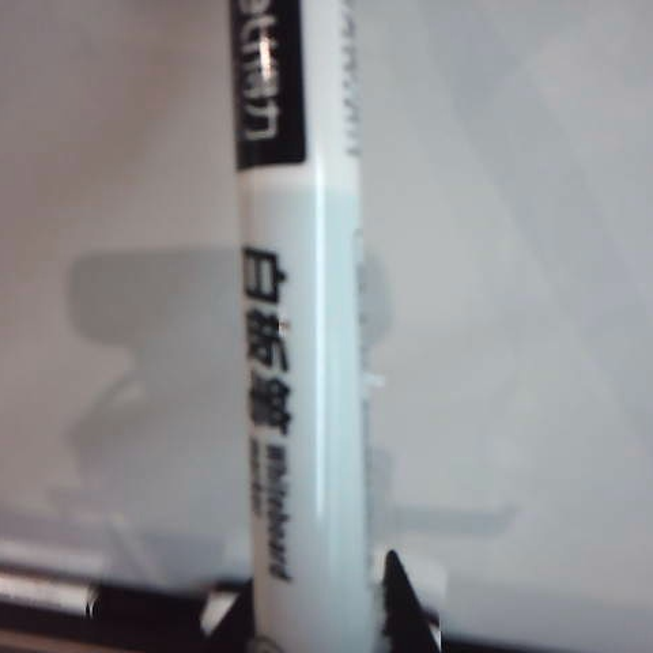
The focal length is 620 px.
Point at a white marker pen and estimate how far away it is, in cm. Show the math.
Position in the image: (293, 46)
Endpoints: (246, 328), (357, 324)
Span in pixels = √((357 − 246)² + (328 − 324)²) = 111 px
Real span ≈ 1.4 cm
Depth = focal length × real span ÷ span in pixels = 620 × 1.4 ÷ 111 = 7.8 cm
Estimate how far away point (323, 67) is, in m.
0.079
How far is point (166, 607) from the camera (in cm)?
37.0
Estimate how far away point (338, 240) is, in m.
0.080
